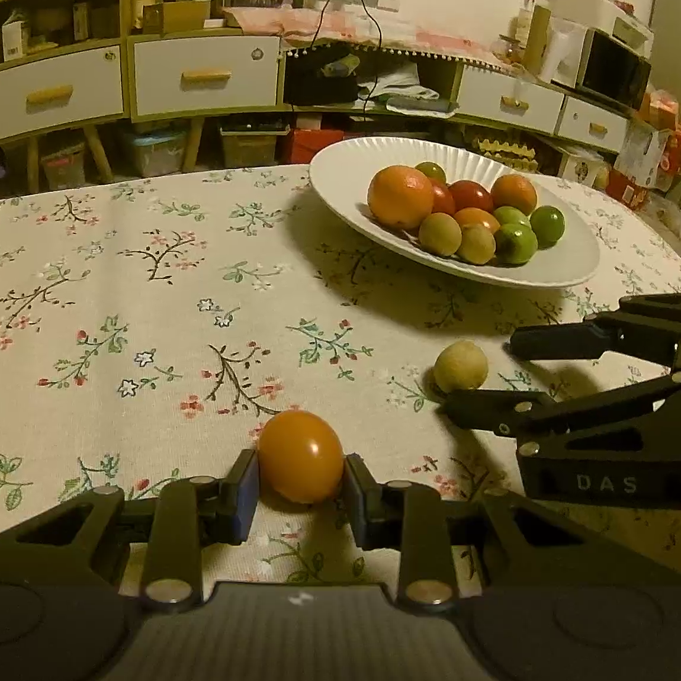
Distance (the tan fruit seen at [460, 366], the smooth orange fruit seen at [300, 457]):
4 in
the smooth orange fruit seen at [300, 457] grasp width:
1 in
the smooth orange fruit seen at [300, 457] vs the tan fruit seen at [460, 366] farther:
the tan fruit
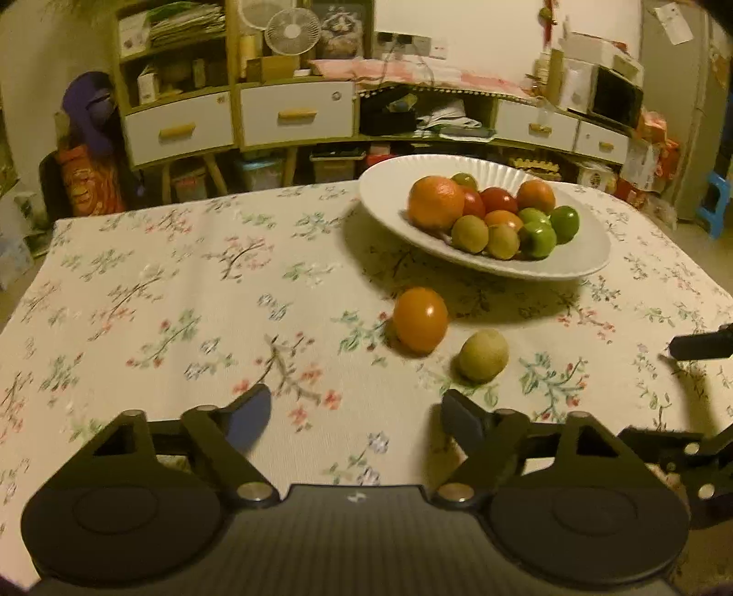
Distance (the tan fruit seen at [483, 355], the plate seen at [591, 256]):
5 in
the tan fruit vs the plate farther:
the plate
